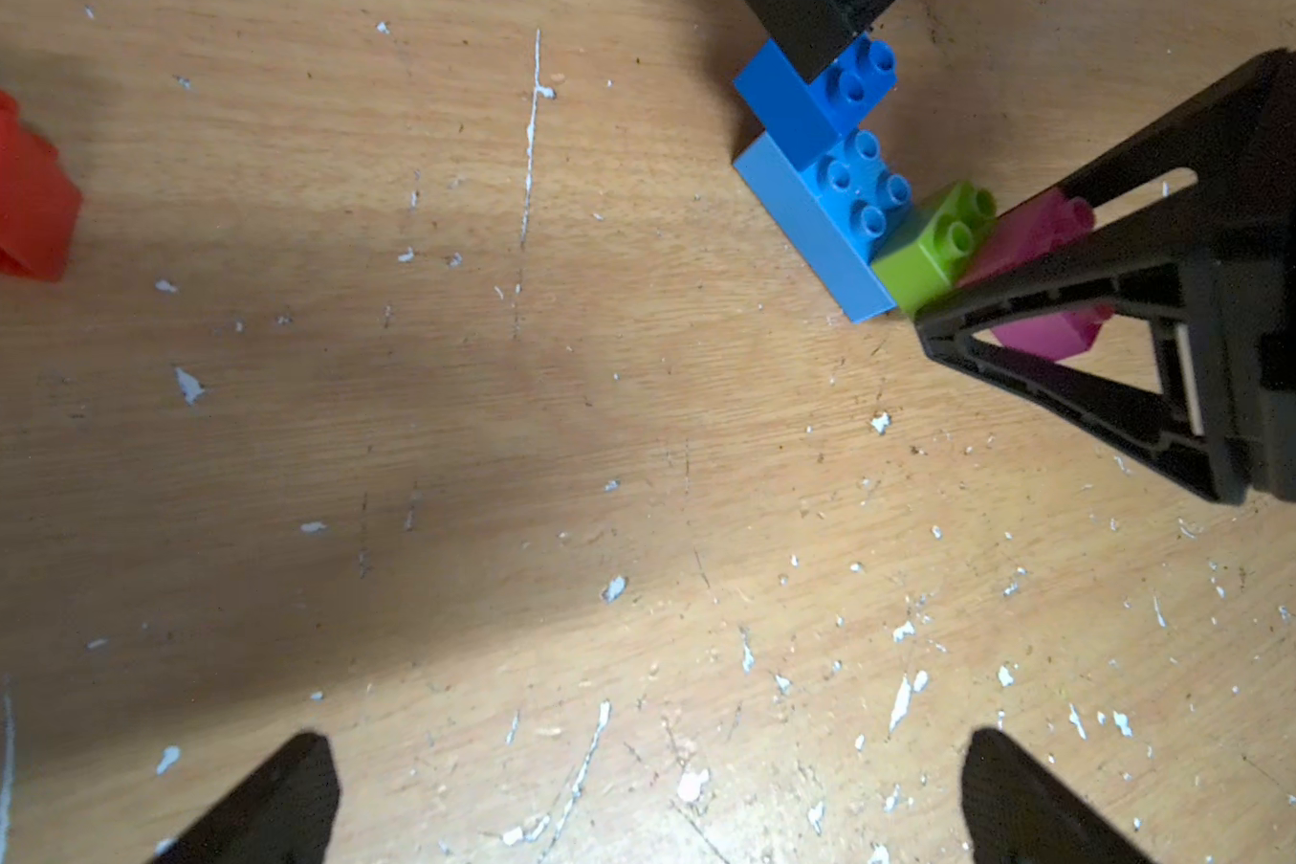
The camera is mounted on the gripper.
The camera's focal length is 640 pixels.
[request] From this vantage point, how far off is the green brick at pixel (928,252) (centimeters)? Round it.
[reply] 18 cm
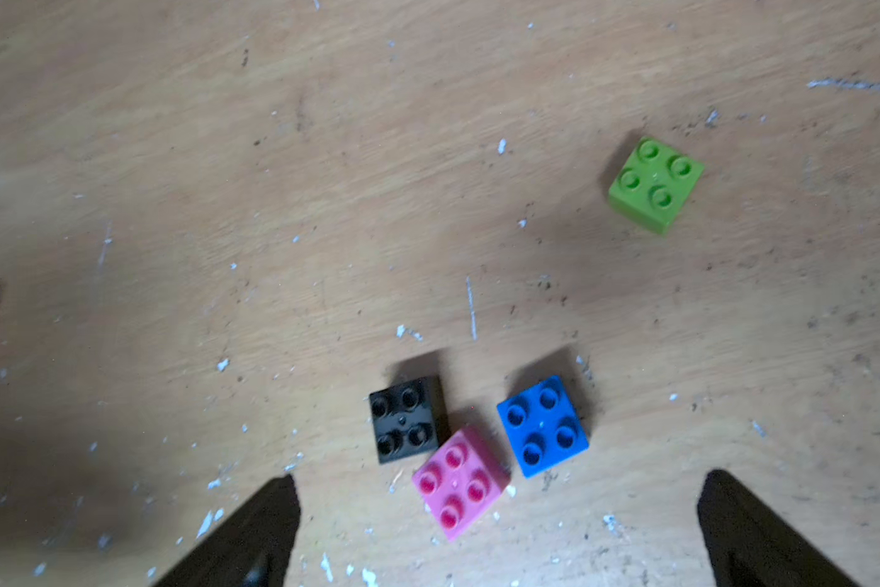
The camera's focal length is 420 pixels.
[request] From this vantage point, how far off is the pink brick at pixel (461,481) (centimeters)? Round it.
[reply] 19 cm
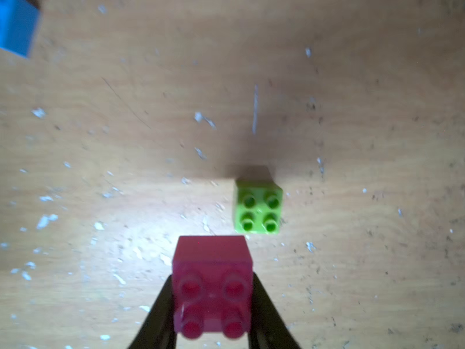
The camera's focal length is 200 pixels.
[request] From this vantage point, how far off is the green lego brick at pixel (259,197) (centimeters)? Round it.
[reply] 14 cm
